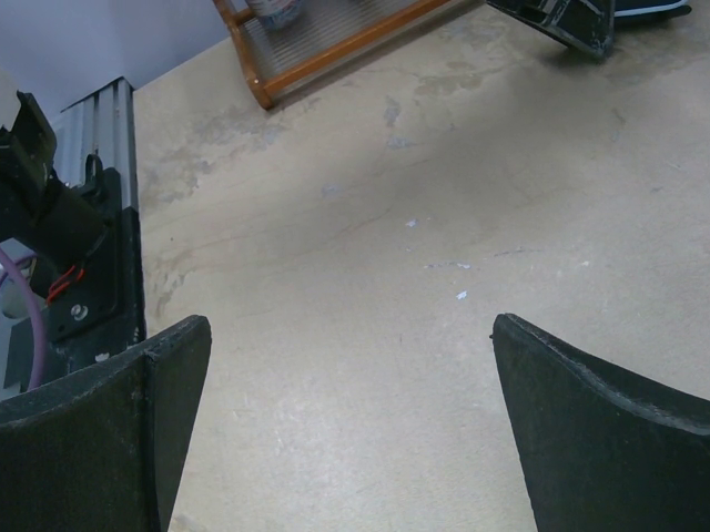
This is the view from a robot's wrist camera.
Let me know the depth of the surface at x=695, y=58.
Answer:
341 mm
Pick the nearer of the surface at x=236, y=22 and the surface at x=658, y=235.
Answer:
The surface at x=658, y=235
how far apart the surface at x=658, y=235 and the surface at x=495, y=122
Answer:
149 mm
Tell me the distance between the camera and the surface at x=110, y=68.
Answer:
625 mm
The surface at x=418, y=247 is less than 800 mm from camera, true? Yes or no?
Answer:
Yes
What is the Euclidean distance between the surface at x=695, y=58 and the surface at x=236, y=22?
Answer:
447 mm
